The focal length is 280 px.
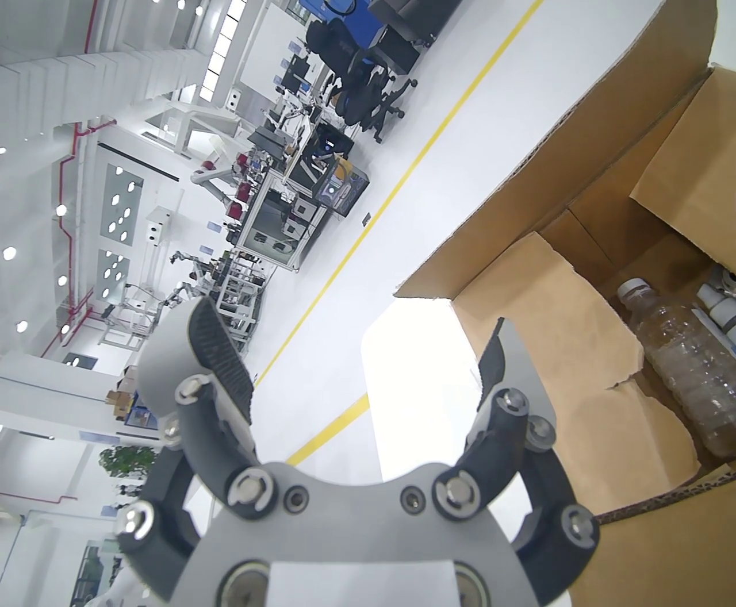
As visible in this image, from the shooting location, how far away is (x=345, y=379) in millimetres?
1929

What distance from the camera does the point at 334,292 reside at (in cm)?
256.6

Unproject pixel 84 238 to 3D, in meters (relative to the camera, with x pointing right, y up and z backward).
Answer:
(-6.660, 1.609, -6.264)

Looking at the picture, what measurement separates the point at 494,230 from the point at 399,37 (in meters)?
3.74

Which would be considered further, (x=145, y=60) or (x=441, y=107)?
(x=145, y=60)

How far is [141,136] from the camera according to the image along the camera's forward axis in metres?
5.99

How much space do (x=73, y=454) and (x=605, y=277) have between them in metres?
8.28

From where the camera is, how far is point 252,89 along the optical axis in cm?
622.9

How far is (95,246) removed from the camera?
6.43 meters

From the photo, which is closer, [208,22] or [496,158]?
[496,158]

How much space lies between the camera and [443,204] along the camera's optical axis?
1.69 meters

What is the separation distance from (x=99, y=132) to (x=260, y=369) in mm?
6923

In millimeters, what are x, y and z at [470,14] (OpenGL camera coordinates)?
(1000, 2590, -2241)

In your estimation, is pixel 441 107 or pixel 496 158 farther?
pixel 441 107

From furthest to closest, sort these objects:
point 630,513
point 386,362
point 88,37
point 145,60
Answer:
point 145,60 → point 88,37 → point 386,362 → point 630,513

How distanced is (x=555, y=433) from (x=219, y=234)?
8150 mm

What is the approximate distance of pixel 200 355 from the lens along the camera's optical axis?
0.09 m

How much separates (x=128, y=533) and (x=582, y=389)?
258 millimetres

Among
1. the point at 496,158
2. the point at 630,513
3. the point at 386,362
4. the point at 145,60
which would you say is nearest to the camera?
the point at 630,513

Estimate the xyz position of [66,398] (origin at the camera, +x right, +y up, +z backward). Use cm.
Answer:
(-558.6, -178.2, -485.7)

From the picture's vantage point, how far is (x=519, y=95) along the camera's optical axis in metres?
1.44

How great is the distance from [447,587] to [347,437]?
180.2 cm

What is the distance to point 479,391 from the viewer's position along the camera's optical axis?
44.2cm
